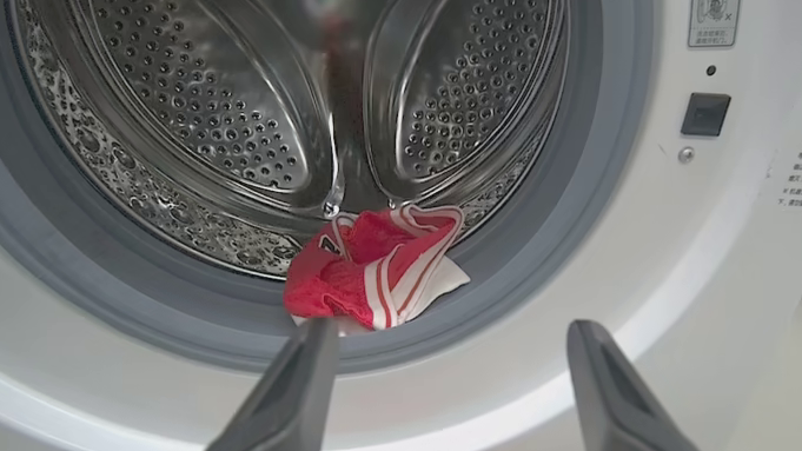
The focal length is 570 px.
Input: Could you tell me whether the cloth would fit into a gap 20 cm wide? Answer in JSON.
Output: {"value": true}
